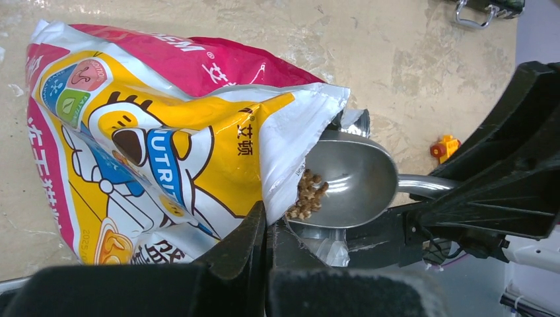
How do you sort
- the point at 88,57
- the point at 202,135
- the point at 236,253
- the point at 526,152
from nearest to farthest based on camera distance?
the point at 236,253
the point at 202,135
the point at 526,152
the point at 88,57

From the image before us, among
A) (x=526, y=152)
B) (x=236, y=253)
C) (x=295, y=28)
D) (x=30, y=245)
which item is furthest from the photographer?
(x=295, y=28)

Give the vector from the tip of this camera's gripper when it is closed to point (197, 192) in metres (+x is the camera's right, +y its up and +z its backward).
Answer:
(-0.039, 0.007, -0.006)

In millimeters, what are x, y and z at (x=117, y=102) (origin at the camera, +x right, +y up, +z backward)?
(-101, 35, -169)

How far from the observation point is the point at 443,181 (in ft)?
0.707

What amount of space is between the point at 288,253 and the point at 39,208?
1.229 feet

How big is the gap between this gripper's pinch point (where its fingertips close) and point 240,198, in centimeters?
1.7

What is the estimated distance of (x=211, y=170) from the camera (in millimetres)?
151

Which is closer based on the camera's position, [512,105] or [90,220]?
[512,105]

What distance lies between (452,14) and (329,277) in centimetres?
71.3

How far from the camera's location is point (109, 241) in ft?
0.696

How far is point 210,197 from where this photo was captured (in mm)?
154

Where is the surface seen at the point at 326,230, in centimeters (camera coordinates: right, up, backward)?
(3.3, -5.4, -22.2)

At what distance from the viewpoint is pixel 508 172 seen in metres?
0.175

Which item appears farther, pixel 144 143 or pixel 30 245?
pixel 30 245

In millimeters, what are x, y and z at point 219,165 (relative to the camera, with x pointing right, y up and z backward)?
(-34, -2, -149)

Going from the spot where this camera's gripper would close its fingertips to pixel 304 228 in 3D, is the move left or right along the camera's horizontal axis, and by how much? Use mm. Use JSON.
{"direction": "right", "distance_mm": 23}

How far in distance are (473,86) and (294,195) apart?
67.0 centimetres

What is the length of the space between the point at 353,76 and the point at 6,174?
488 mm

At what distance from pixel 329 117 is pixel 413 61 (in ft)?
1.562

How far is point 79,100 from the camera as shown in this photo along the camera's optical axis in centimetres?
17.5

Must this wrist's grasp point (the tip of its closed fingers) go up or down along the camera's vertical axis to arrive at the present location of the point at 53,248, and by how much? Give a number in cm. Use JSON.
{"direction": "down", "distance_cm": 8.0}

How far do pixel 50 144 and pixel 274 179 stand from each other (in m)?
0.201

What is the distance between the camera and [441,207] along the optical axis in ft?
0.669

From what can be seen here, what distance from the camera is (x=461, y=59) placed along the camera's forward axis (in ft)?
1.962

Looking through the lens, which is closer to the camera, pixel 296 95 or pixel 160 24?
pixel 296 95

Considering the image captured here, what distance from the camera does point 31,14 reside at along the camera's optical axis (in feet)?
1.006
